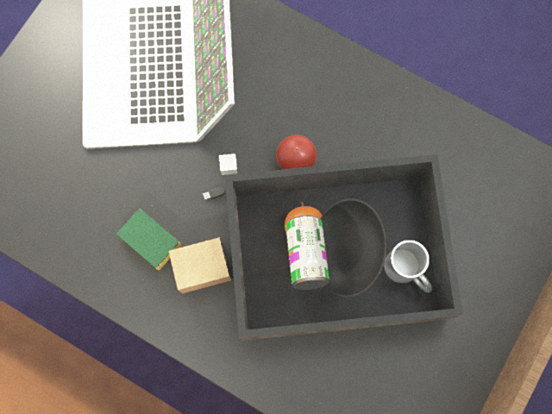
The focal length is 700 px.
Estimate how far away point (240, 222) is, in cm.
140.1
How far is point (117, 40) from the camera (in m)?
1.48
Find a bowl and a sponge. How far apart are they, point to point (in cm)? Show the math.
Bowl: at (353, 247), depth ≈ 129.1 cm
Sponge: at (148, 239), depth ≈ 136.1 cm
Gap across the image ≈ 39.0 cm
Depth gap = 136.1 - 129.1 = 7.0 cm
Distance = sqrt(gap across the image^2 + depth gap^2) = sqrt(39.0^2 + 7.0^2) = 39.6 cm
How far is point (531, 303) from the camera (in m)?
1.37
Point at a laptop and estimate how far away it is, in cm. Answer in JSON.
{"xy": [154, 71], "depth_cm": 146.3}
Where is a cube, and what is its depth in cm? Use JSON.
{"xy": [228, 164], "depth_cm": 139.8}
